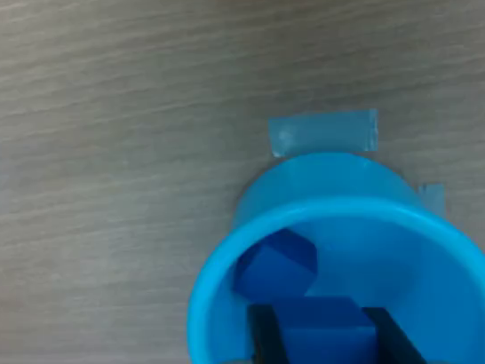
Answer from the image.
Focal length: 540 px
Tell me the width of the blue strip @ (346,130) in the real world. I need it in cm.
1.6 centimeters
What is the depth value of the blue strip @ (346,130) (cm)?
22.6 centimeters
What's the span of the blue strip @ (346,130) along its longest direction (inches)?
1.7 inches
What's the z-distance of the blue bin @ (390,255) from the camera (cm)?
23.6 centimeters
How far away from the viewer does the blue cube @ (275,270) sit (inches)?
8.6 inches
